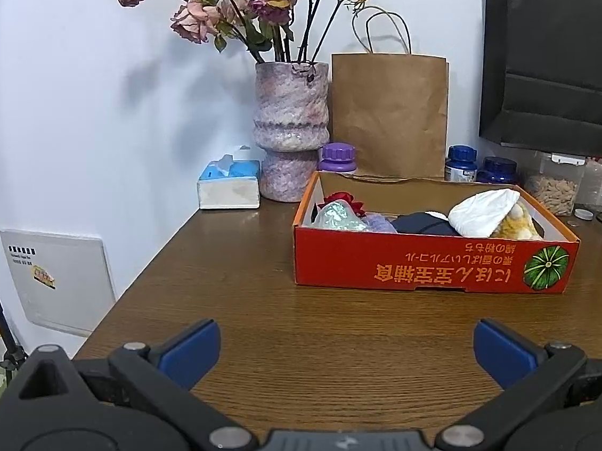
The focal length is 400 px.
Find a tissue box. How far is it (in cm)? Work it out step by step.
Location: (233, 187)
Opposite edges: (197, 185), (258, 184)
Size in the image = √((258 − 197)² + (185 − 184)²) = 61 px
Real size ≈ 10.0 cm
Distance from the camera = focal length × real size ÷ size in the image = 400 × 10.0 ÷ 61 = 65.6 cm
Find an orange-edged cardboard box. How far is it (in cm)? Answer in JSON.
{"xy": [328, 259], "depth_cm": 41.4}
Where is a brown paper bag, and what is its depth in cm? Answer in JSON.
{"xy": [390, 100], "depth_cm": 65.4}
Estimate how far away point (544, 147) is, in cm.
63.0
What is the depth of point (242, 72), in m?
0.708
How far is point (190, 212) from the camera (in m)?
0.818
